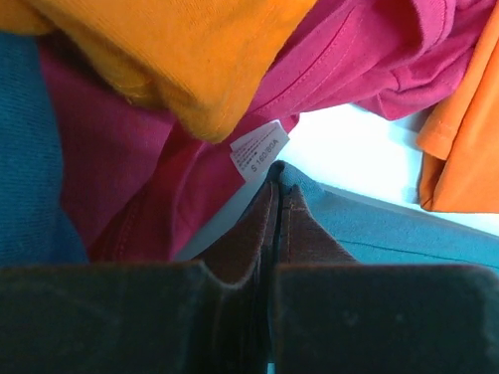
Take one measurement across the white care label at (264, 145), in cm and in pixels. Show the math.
Real size ≈ 2.7 cm
Endpoints: (236, 165), (285, 132)
Apparent size = √((285 - 236)² + (165 - 132)²) = 59 px
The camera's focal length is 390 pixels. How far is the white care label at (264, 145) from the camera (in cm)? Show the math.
Depth = focal length × real size / apparent size = 390 × 2.7 / 59 = 17.8 cm
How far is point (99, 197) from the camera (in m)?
0.123
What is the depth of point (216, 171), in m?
0.172
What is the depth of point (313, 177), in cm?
19.8
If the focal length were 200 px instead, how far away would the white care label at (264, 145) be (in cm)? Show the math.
Depth = focal length × real size / apparent size = 200 × 2.7 / 59 = 9.2 cm
